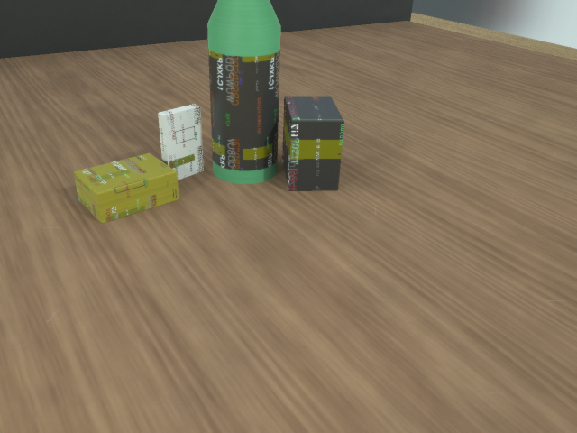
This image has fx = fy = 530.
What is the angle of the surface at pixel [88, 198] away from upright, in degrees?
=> 0 deg
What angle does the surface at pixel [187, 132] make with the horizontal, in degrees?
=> 90 deg
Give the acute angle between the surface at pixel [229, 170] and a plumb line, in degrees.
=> 1 deg
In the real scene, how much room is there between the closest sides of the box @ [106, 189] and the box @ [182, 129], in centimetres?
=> 0.9 cm
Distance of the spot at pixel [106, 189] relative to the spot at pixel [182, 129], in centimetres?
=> 10.7 cm
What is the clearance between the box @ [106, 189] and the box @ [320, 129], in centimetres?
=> 10.9 cm
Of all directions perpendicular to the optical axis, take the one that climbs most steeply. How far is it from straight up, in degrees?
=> 30 deg
